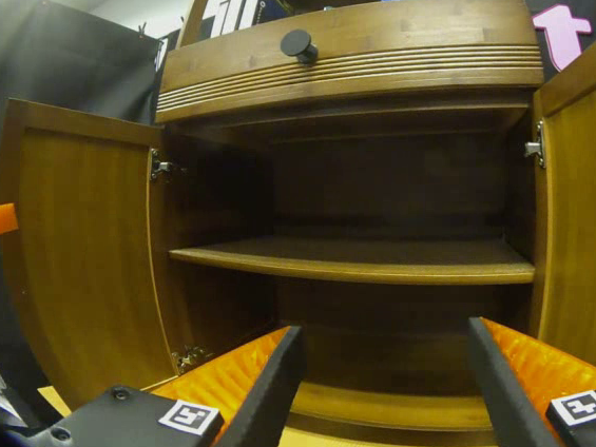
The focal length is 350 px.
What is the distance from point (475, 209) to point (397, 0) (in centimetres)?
54.8

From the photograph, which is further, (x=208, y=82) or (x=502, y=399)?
(x=208, y=82)

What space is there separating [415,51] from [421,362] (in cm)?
73.8

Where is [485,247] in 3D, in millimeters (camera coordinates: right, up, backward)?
(329, -56, -534)

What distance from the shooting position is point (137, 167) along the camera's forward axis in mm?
540

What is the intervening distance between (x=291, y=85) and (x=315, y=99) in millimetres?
42

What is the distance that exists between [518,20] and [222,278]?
776 millimetres

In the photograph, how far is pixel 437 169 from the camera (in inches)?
28.73

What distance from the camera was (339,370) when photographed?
28.50 inches

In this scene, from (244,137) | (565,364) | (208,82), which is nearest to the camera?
(565,364)

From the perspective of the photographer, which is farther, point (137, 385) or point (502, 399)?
point (137, 385)

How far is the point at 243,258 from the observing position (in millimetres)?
565

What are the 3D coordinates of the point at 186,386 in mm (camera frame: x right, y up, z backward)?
(-43, -66, -104)

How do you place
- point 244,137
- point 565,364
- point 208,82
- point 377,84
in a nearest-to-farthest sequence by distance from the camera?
point 565,364
point 377,84
point 208,82
point 244,137

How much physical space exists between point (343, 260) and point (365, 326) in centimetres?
44.3

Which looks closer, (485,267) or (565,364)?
(565,364)

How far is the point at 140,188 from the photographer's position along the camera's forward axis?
554 mm

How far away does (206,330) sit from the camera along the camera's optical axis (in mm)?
693

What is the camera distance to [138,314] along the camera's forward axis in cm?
54.2

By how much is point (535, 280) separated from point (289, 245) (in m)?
0.49

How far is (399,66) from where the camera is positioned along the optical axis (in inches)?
13.84

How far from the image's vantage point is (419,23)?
335mm

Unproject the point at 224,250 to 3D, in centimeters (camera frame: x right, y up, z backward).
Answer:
(-14.3, -6.0, -64.0)
